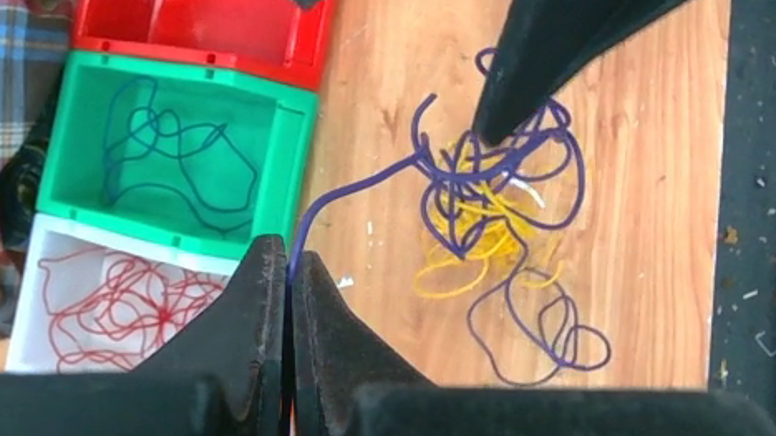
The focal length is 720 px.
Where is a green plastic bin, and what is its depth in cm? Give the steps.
Location: (179, 136)
Endpoints: (54, 127), (302, 181)
Apparent span = √((302 - 54)² + (181 - 127)²) = 254 px
Physical span ≈ 18.5 cm
Distance from the camera = focal length · physical span / apparent span = 720 · 18.5 / 254 = 52.4 cm
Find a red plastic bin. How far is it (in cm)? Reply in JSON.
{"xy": [184, 2], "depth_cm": 57.8}
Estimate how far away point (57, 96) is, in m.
0.528
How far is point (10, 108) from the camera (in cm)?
47.8
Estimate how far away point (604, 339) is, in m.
0.434
